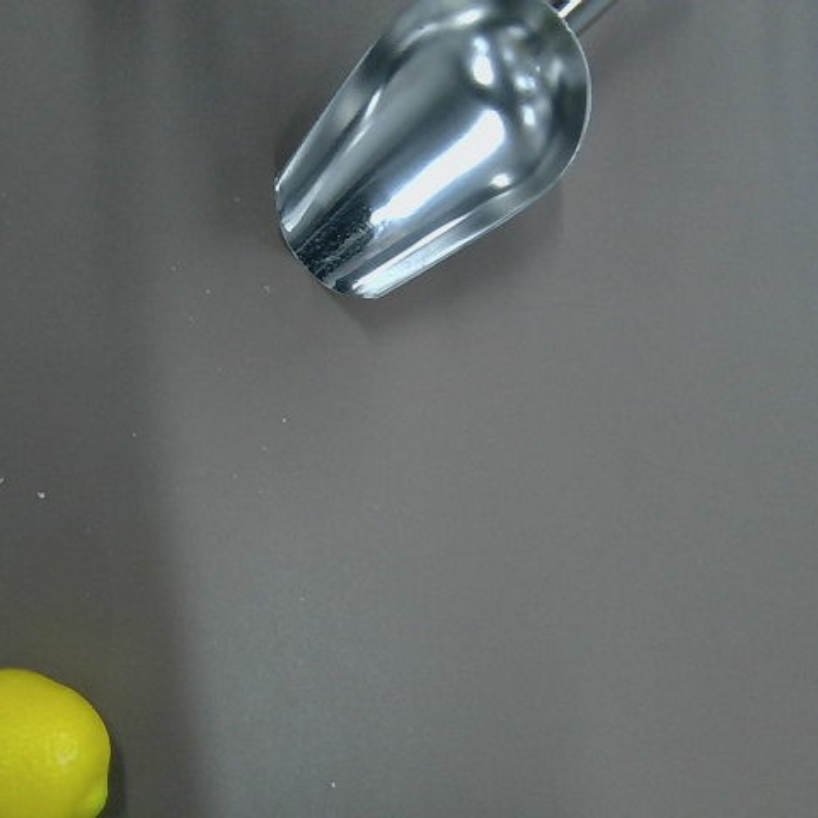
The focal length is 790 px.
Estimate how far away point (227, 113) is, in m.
0.364
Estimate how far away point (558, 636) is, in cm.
38.7
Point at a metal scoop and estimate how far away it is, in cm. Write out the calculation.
Pixel: (459, 118)
Edges: (369, 53), (532, 200)
Apparent size = √((532 − 369)² + (200 − 53)²) = 219 px
True size ≈ 9.4 cm
Depth = focal length × true size ÷ apparent size = 790 × 9.4 ÷ 219 = 33.9 cm
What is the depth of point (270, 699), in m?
0.380
